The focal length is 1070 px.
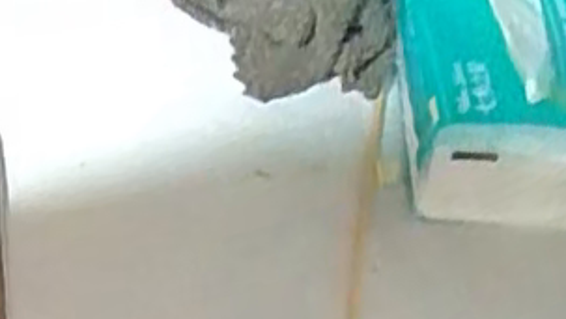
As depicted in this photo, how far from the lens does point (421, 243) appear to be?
1.517 feet

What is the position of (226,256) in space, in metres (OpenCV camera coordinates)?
(-0.024, 0.041, 0.451)

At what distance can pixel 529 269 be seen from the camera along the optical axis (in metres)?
0.468

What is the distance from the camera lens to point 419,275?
18.05 inches

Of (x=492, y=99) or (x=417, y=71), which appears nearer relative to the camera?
(x=492, y=99)

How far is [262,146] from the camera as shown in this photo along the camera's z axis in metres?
0.469

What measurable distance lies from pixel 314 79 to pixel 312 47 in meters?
0.015

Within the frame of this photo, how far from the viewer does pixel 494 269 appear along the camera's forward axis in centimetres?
46.6

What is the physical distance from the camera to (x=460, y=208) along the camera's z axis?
0.454 m

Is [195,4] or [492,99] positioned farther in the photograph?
[195,4]

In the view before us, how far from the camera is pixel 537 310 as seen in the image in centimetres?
46.6

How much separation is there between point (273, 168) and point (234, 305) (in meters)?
0.062

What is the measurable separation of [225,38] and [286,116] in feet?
0.176

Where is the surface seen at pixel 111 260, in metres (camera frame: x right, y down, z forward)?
(-0.071, 0.042, 0.440)

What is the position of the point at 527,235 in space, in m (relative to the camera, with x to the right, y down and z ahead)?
(0.105, 0.033, 0.467)

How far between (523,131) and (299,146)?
9.9 centimetres

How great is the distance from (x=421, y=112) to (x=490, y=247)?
0.068 metres

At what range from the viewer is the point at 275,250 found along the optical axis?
45.7cm

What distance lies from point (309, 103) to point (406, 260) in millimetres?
86

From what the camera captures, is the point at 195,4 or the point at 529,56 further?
the point at 195,4

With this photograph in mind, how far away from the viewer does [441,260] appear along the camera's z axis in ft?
1.517
